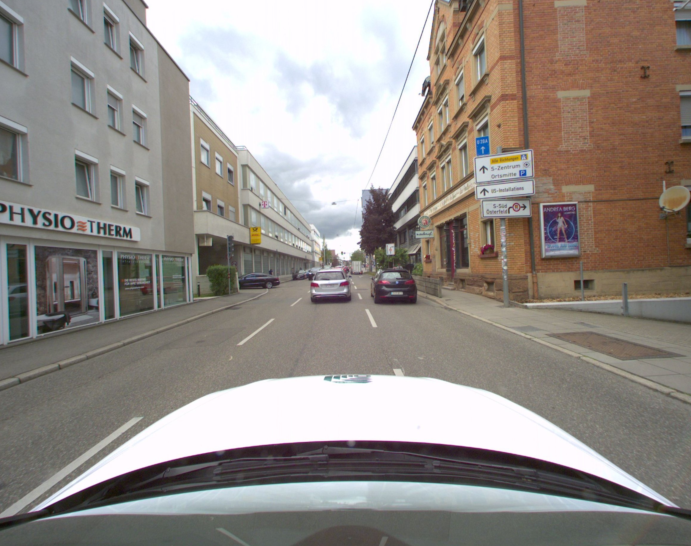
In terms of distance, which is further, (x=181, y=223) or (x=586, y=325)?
(x=181, y=223)

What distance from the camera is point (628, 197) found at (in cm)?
1004

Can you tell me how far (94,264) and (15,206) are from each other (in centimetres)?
277

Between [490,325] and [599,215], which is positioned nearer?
[490,325]

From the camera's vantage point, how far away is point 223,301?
14939 mm

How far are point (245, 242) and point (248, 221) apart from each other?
2.76 meters

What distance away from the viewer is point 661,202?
32.2 ft

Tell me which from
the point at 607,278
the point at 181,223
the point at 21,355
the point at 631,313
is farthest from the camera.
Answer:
the point at 181,223

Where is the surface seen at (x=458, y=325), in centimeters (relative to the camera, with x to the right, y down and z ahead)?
(287, 130, 740)

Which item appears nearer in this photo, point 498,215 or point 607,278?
point 498,215

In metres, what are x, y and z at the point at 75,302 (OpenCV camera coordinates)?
(-8.03, 0.85, 8.52)

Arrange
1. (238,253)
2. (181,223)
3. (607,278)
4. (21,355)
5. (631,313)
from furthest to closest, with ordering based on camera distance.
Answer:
(238,253) → (181,223) → (607,278) → (631,313) → (21,355)

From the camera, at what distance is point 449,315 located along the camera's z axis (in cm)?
880

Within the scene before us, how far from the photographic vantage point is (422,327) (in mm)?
7225

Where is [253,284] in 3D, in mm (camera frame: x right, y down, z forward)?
(-7799, 956, 24382)

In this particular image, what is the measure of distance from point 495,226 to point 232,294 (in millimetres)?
15583

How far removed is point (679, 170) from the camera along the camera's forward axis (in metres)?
10.0

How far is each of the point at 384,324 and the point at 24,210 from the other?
9.44 metres

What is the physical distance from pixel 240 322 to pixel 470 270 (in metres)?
10.1

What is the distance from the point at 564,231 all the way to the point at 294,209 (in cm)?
5034

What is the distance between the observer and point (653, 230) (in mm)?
10054

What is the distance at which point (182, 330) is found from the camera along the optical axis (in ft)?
27.4

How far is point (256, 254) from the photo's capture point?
3330cm
